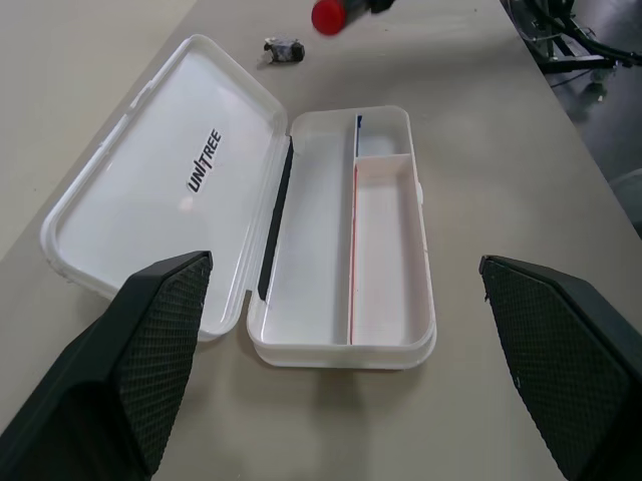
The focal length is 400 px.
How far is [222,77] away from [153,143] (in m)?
0.091

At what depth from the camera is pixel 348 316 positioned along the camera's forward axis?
19.5cm

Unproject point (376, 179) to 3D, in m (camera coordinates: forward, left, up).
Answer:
(0.266, -0.040, 0.042)

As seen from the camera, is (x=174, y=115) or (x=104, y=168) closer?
(x=104, y=168)

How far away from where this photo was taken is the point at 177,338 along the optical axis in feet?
0.260

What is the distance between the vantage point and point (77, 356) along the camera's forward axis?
60 millimetres

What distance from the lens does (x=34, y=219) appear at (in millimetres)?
300

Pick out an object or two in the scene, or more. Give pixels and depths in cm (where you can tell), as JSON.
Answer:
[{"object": "table", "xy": [522, 180]}, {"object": "case", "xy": [341, 302], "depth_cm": 20.2}, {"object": "red marker", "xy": [333, 15], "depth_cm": 24.6}]

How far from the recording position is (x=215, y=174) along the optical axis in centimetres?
22.9

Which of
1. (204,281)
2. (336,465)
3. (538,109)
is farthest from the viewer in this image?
(538,109)

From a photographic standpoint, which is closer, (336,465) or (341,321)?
(336,465)

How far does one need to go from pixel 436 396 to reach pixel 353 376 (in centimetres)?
3.7

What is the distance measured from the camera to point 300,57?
0.418 metres

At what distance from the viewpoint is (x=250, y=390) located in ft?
0.591

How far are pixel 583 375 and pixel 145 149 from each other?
198 millimetres

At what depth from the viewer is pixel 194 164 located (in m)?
0.219

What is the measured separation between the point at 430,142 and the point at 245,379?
0.698ft

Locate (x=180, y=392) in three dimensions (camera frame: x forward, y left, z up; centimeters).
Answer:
(8.0, 2.8, -3.0)
